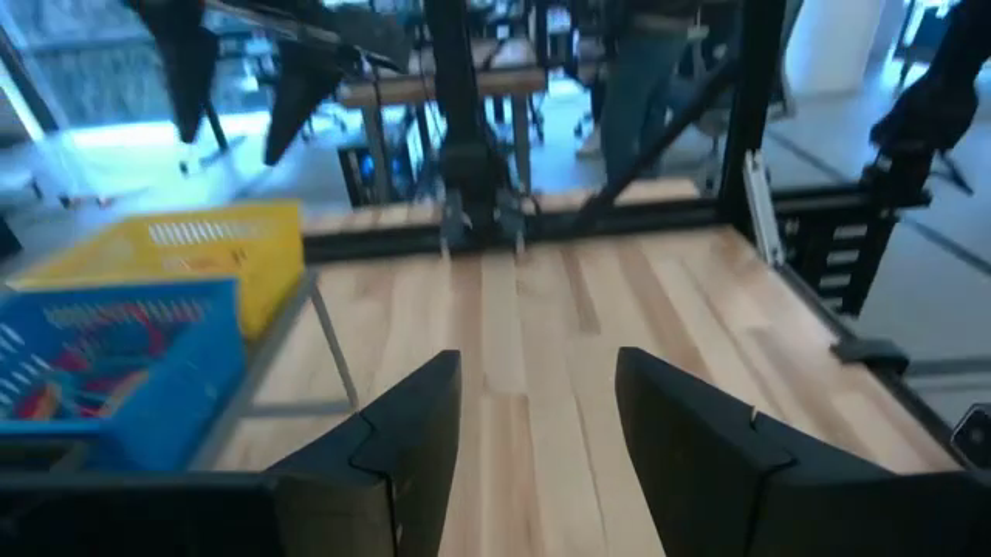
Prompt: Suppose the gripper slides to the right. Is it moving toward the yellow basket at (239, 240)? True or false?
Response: false

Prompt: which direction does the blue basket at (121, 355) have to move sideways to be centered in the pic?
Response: right

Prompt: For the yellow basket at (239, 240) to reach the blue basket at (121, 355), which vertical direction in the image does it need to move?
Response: down

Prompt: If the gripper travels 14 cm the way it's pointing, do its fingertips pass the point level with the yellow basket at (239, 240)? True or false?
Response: false

